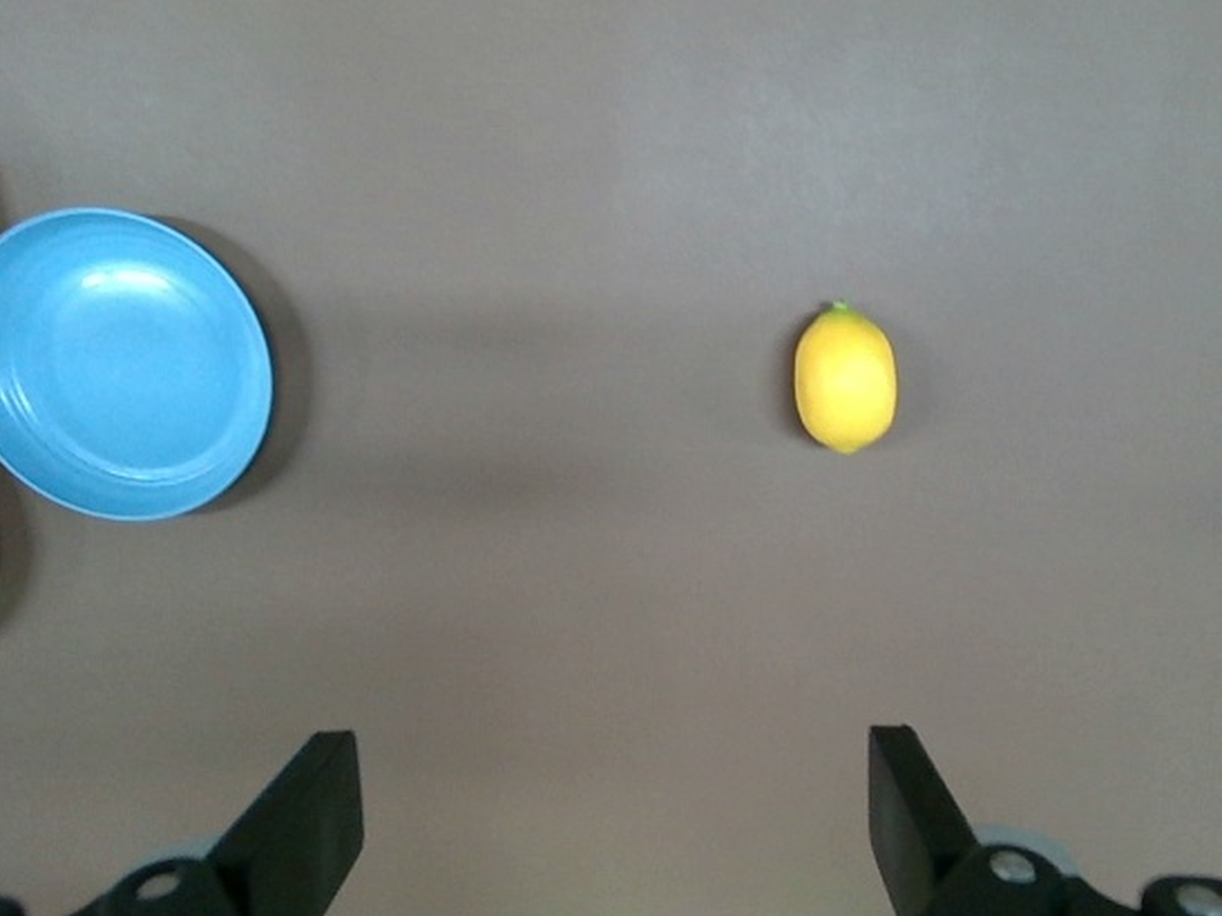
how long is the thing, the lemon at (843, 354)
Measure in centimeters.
close to 8.9 centimeters

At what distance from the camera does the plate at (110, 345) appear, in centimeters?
Its depth is about 54.5 centimeters.

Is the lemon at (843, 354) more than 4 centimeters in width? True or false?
True.

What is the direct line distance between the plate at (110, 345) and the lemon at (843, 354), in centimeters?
I get 45.9 centimeters.

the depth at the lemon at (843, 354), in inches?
19.9 inches, roughly.

